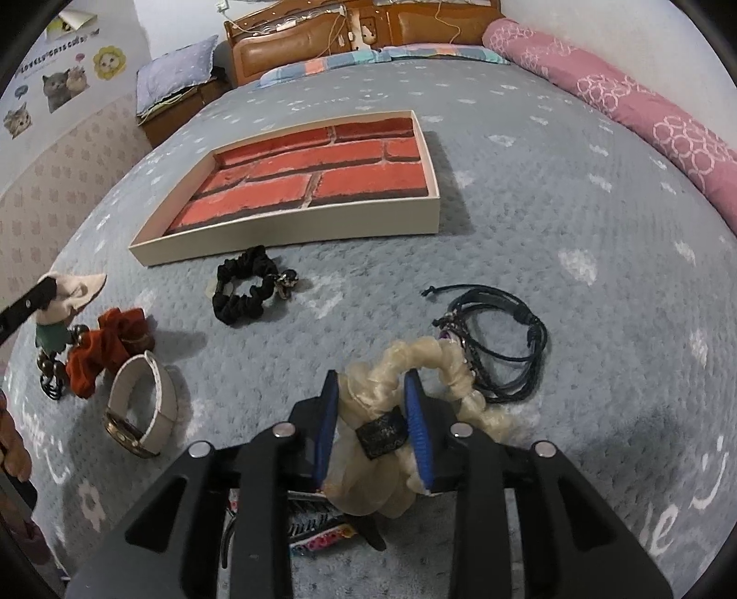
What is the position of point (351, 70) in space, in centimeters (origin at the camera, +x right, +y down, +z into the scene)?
(-7.8, -99.4, 91.2)

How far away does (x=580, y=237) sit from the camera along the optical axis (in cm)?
19.1

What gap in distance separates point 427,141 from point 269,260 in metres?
0.265

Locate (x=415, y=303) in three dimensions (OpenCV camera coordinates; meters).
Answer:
(0.030, 0.000, 0.182)

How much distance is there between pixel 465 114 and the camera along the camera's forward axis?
38.8 centimetres

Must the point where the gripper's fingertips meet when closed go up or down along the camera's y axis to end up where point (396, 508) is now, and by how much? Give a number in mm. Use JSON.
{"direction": "down", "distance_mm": 43}

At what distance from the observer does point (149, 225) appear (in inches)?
10.33

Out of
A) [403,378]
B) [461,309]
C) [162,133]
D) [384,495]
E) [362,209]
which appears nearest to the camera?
[384,495]

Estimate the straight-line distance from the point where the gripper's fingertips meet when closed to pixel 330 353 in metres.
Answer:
0.048

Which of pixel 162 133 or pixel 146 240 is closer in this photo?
pixel 146 240

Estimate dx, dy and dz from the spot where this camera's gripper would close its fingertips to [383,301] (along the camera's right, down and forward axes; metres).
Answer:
(0.008, -0.038, 0.058)

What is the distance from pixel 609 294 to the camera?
6.07 inches

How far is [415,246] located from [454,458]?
170mm

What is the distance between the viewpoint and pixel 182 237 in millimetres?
222

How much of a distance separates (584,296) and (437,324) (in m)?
0.116

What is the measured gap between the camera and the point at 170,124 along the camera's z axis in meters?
1.270

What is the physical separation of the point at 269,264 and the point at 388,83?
734 mm

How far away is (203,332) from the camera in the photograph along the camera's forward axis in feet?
0.633

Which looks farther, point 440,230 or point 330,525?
point 440,230

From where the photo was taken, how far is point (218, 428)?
0.145 m

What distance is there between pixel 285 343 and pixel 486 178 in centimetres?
24.6

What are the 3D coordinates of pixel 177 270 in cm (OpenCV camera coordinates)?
(-19.8, -3.3, 24.4)

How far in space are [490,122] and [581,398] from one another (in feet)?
1.378

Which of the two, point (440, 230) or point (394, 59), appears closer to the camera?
point (440, 230)

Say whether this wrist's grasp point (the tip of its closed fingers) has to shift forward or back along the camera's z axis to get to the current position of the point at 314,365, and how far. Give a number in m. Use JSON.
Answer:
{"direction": "forward", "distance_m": 0.036}

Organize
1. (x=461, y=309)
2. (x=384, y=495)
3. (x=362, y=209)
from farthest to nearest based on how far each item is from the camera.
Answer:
(x=362, y=209) → (x=461, y=309) → (x=384, y=495)

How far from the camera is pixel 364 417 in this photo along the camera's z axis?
99mm
